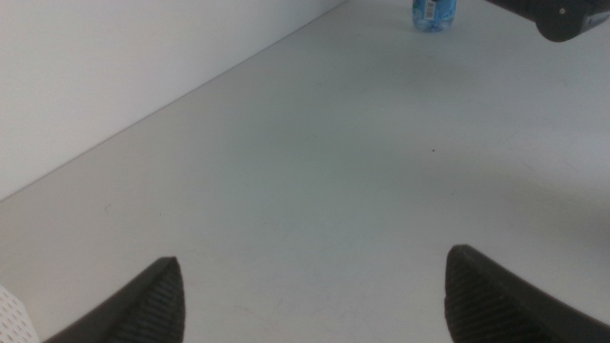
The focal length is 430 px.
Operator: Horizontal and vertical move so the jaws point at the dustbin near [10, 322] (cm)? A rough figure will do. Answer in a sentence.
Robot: Move 29 centimeters to the left and 22 centimeters down.
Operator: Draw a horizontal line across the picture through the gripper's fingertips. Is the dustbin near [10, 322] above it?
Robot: No.
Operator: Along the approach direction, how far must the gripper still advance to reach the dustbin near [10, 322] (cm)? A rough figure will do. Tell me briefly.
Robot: 24 centimeters in the pointing direction.
